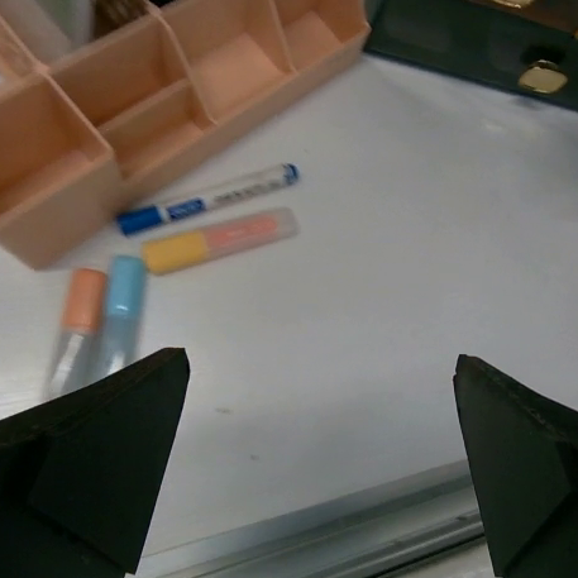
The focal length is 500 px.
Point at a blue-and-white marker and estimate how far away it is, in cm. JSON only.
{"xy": [206, 199], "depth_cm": 37.7}
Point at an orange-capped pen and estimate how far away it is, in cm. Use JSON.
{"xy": [84, 316], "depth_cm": 33.5}
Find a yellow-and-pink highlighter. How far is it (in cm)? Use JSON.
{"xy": [218, 240], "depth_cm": 37.0}
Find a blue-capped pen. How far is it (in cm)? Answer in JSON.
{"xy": [123, 304], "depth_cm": 34.3}
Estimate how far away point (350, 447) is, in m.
0.38
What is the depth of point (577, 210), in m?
0.49
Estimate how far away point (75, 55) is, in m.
0.29
